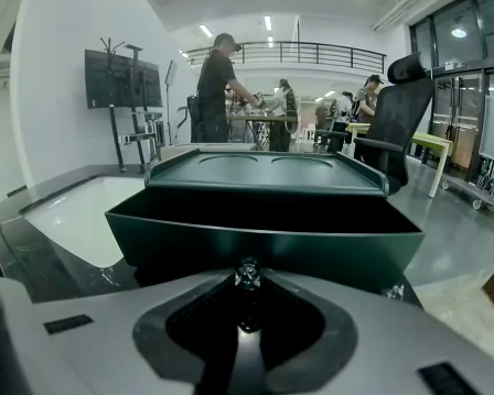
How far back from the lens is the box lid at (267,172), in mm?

159

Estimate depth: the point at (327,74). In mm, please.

3925

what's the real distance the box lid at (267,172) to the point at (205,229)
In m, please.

0.081

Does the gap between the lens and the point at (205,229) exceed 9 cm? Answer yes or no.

Yes.

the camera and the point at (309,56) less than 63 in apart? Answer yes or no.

No.

